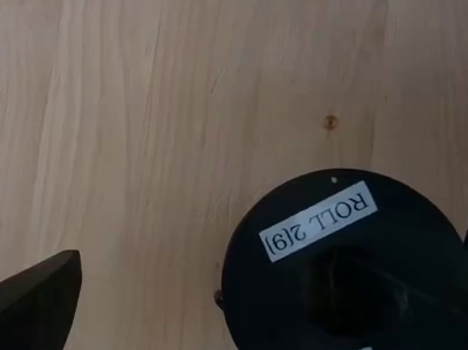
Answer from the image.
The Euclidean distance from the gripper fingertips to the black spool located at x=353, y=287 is 0.04 metres.
